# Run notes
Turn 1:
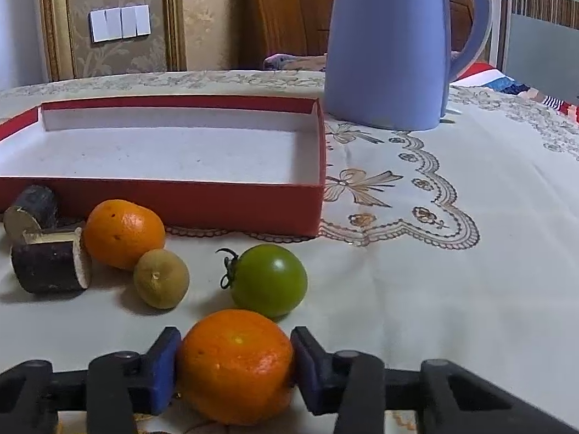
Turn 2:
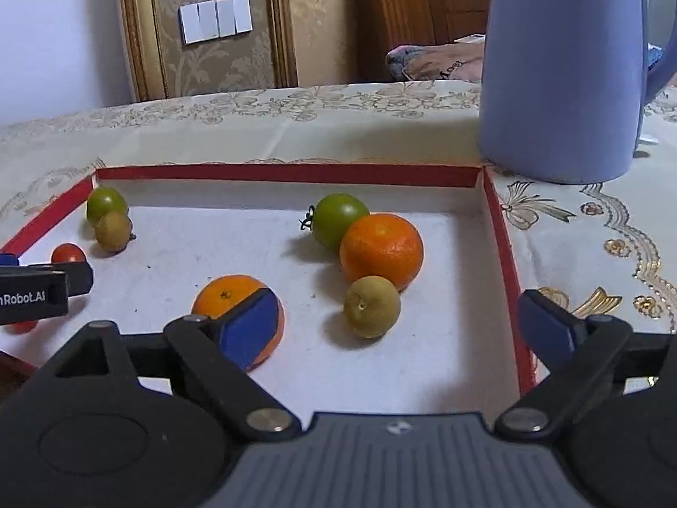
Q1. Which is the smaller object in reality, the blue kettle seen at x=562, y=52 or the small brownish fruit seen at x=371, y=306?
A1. the small brownish fruit

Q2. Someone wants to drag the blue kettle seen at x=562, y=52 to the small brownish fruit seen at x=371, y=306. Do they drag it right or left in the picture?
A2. left

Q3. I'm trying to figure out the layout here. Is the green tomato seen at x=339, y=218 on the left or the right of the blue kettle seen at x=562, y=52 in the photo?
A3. left

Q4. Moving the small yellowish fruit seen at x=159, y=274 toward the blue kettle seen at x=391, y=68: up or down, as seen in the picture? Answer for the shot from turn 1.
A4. up

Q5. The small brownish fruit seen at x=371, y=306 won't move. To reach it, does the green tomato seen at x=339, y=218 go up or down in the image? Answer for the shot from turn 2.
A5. down

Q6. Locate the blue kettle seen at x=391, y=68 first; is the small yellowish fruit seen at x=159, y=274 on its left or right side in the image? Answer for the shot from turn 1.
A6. left

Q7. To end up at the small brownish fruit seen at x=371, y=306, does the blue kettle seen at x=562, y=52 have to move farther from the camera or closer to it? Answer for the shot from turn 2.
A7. closer

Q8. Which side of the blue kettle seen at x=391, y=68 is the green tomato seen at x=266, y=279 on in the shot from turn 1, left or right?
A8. left

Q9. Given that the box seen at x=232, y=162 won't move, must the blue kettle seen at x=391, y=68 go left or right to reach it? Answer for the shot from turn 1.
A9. left

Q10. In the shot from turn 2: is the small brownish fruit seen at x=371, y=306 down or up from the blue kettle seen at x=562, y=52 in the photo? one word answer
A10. down

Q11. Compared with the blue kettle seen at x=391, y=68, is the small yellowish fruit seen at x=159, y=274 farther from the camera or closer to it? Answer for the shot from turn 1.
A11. closer

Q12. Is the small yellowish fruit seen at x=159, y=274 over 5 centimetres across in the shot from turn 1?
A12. no

